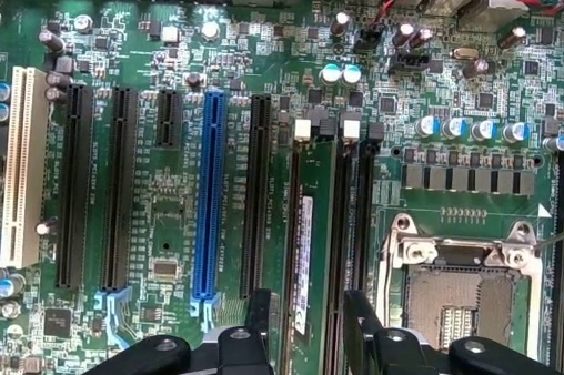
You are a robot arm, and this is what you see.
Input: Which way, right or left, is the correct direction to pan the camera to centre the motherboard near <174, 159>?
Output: left
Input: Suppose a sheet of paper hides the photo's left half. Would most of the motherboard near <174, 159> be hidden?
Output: yes
